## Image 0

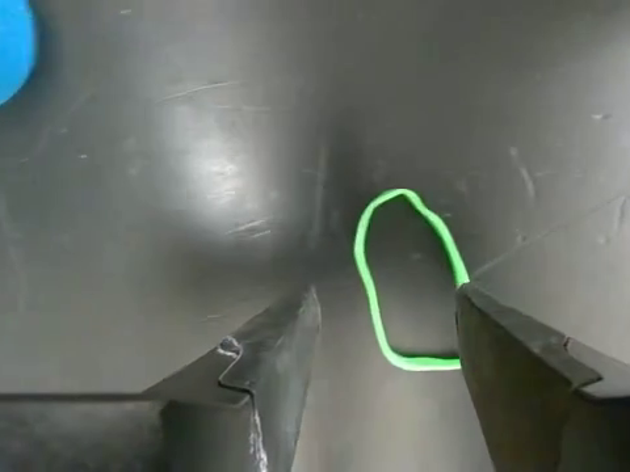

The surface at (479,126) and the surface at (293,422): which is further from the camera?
the surface at (479,126)
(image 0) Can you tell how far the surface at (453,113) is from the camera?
about 13.4 centimetres
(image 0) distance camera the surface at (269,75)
about 13.3 centimetres
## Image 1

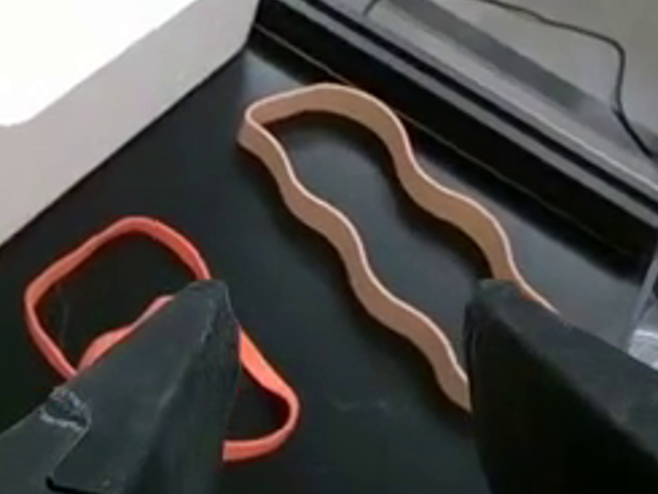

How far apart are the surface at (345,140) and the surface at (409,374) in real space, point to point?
about 10.0 centimetres
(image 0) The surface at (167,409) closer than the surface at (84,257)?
yes
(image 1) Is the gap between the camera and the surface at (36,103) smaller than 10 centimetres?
no
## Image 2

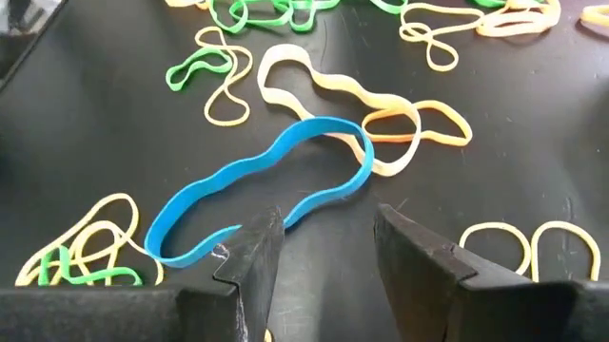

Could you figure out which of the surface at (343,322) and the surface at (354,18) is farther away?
the surface at (354,18)
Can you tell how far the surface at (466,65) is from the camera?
about 24.4 centimetres
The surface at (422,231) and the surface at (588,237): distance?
about 15.0 centimetres
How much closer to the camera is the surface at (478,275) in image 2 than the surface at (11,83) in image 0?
6.7 centimetres
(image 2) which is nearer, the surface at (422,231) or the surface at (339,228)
the surface at (422,231)
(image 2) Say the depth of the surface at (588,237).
about 16.6 centimetres
